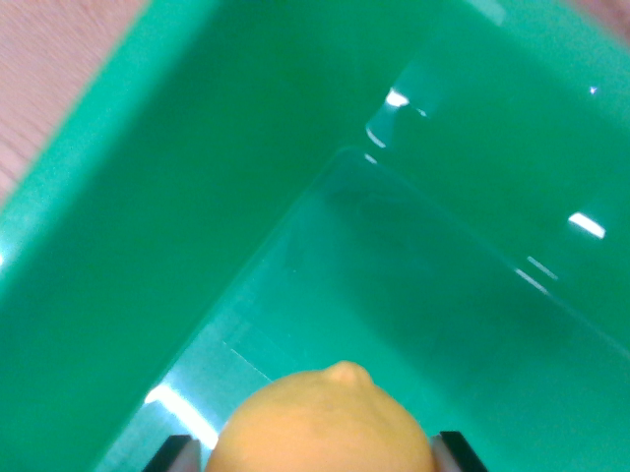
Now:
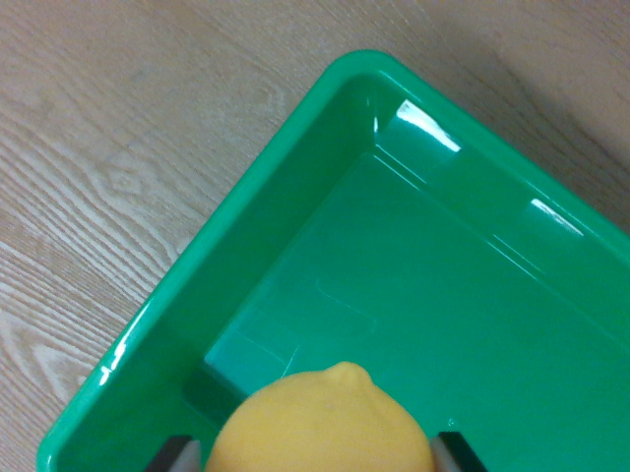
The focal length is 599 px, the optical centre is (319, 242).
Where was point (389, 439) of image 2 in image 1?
moved
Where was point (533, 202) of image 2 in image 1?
out of view
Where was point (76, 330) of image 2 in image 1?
out of view
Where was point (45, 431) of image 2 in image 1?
out of view
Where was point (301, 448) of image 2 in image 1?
moved
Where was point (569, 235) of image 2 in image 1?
out of view
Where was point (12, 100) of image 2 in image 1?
out of view
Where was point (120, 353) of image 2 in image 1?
out of view
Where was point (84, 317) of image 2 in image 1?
out of view
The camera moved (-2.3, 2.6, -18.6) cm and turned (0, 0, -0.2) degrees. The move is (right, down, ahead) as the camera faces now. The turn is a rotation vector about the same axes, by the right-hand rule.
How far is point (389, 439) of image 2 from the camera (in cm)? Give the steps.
Match in image 1: it moved, so can't triangulate
Estimated depth ≈ 12.4 cm
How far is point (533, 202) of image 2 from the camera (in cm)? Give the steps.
Match in image 1: out of view, so can't triangulate
Estimated depth ≈ 31.4 cm
